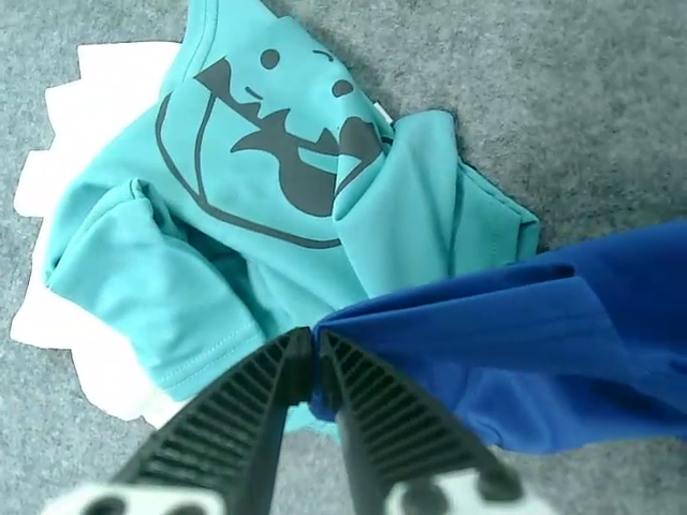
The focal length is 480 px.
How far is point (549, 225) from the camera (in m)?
0.228
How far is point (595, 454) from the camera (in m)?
0.222
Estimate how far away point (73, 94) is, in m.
0.273
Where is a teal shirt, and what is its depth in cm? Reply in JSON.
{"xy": [261, 204], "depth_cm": 21.6}
